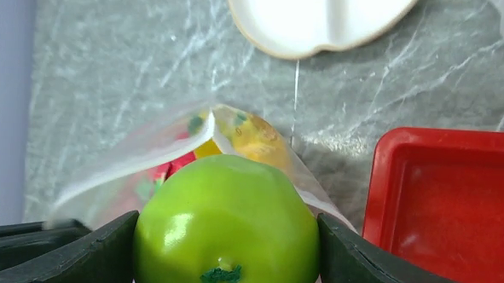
To line the gripper up with the red tray at column 436, row 207, it needs to move 0.18 m to the right.
For the fingertips to be even with the red tray at column 436, row 207, the arm must advance 0.09 m.
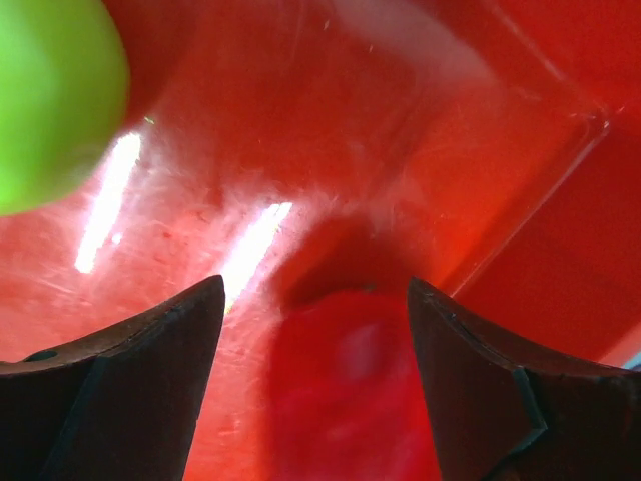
To line the gripper up with the green apple, it needs to move 0.06 m to the left.
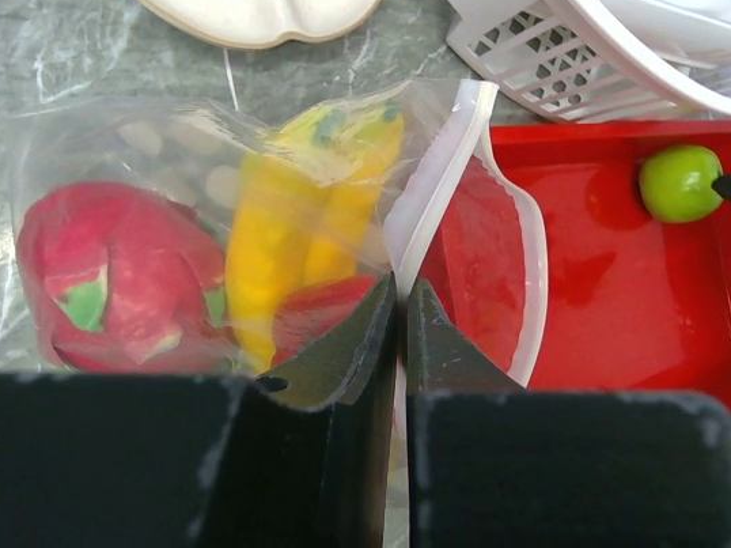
To line the gripper up with the green apple, it needs to move 0.24 m to the right.
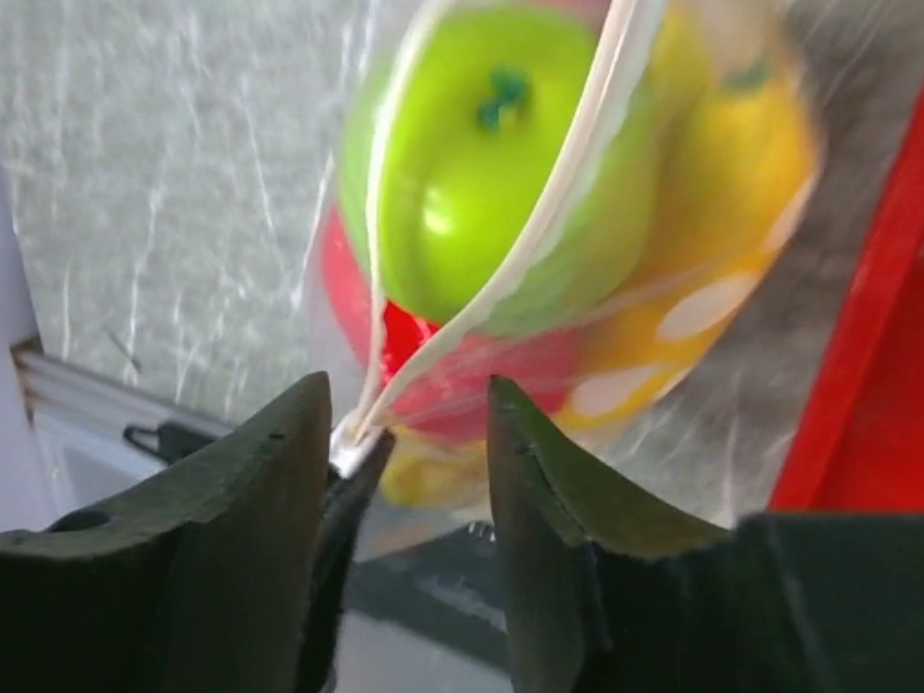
To line the gripper up with the green apple, it needs to move 0.02 m to the right.
